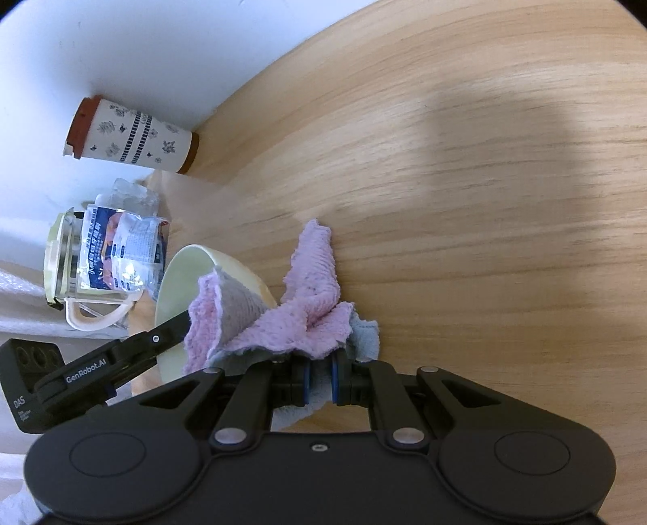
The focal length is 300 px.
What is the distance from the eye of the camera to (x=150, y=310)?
0.43 m

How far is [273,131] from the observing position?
0.749ft

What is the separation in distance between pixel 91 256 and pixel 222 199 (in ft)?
0.84

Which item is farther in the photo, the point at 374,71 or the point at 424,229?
the point at 374,71

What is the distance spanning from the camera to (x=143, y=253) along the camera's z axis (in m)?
0.36

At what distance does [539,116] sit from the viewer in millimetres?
92

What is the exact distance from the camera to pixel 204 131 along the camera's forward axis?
0.35 metres

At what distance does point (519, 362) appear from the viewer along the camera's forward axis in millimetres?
97

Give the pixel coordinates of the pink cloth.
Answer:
(299, 315)

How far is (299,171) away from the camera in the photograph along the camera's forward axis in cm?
19.8

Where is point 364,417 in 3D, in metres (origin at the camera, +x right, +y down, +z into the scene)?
(0.020, 0.071, 0.144)

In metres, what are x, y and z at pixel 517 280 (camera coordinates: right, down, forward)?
(0.075, 0.000, 0.101)

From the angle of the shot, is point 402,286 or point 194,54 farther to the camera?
point 194,54

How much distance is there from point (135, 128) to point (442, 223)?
0.36m

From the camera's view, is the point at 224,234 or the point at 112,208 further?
the point at 112,208

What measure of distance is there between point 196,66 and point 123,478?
1.190 ft

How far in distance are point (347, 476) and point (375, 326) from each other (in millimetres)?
99

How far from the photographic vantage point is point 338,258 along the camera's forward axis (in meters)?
0.17
